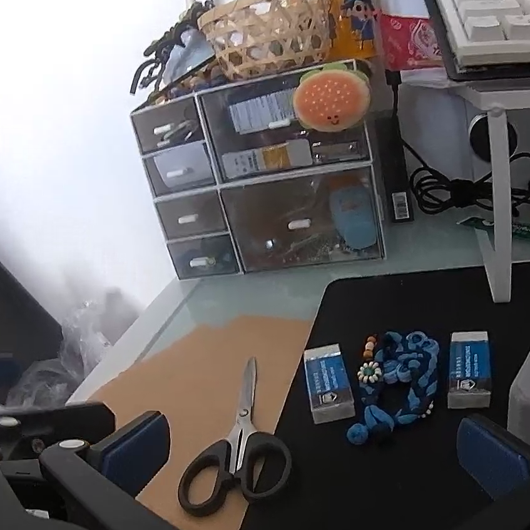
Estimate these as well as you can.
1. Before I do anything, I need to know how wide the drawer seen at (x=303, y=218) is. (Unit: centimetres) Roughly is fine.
Probably around 9 centimetres.
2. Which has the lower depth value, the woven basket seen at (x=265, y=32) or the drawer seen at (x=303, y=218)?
The nearer one is the woven basket.
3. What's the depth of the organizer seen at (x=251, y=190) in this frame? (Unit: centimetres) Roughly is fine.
About 43 centimetres from the camera.
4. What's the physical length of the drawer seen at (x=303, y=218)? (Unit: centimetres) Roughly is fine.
It comes to about 14 centimetres.
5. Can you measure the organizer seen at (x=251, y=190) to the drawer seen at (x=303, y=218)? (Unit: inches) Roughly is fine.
Roughly 2 inches.
